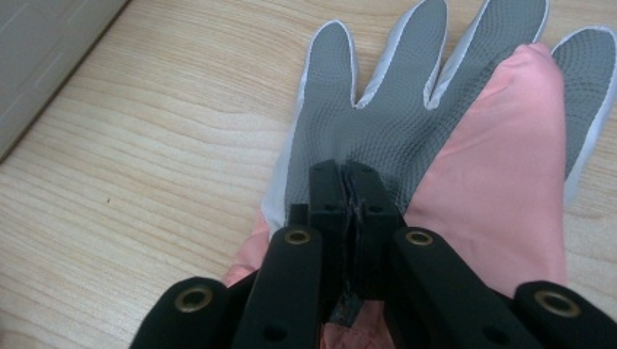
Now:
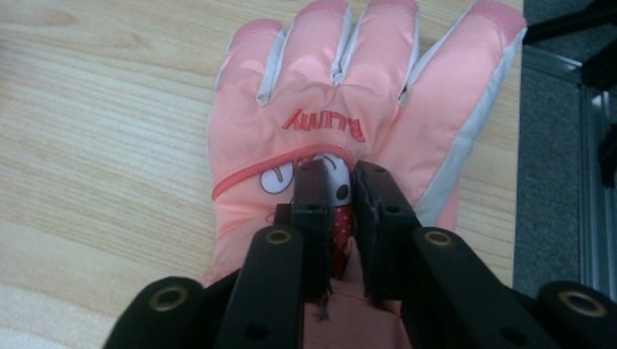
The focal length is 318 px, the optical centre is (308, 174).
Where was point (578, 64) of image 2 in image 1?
out of view
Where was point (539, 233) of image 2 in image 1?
out of view
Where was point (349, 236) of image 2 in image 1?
moved
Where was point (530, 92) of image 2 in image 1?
out of view
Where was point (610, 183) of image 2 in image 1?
out of view
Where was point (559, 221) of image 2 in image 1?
out of view
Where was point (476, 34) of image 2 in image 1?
out of view
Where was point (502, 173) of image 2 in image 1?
out of view
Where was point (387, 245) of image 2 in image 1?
on the gripper
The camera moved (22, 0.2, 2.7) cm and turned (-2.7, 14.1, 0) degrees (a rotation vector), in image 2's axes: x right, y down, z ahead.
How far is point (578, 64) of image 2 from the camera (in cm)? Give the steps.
Match in image 1: out of view, so can't triangulate
Depth ≈ 99.9 cm
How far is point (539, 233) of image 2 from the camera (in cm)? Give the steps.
Match in image 1: out of view, so can't triangulate
Depth ≈ 79.7 cm
